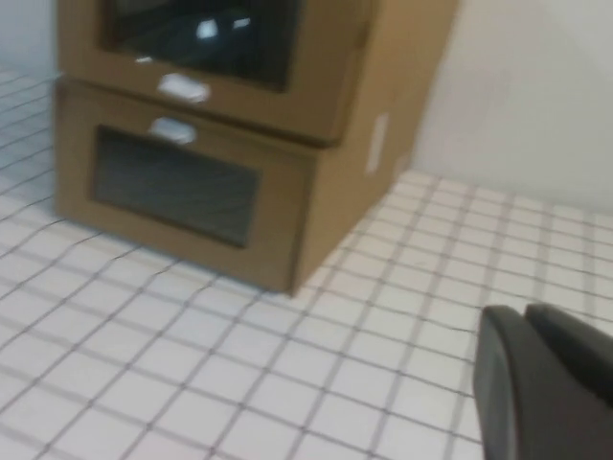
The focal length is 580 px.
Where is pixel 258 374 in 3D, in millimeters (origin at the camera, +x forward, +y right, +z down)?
(436, -31, 104)

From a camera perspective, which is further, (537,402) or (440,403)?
(440,403)

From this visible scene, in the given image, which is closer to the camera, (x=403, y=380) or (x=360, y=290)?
(x=403, y=380)

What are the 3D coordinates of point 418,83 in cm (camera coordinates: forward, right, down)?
(66.1, 13.6, -17.4)

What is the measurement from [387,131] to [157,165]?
0.801ft

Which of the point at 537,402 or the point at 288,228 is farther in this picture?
the point at 288,228

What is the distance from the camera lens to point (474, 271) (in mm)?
587

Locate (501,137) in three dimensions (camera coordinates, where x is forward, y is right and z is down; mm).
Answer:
(754, 262, -128)

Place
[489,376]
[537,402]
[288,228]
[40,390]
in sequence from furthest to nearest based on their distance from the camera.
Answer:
1. [288,228]
2. [40,390]
3. [489,376]
4. [537,402]

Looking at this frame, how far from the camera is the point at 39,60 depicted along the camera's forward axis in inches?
39.98

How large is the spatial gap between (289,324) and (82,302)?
0.582 feet

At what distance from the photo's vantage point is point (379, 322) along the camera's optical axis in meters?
0.50

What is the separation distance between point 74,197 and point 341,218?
0.27 meters

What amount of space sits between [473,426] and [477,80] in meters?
0.48

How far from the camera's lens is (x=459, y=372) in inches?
17.95

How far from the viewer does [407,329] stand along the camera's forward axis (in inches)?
19.60

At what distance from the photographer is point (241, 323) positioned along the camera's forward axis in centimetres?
48.7

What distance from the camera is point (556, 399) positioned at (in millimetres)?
84

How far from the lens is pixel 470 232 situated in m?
0.66

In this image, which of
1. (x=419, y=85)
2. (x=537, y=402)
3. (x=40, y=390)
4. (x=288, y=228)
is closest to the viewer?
(x=537, y=402)

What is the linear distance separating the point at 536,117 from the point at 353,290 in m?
0.37

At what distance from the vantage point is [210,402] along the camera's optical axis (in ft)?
1.34

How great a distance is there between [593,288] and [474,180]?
0.836 feet
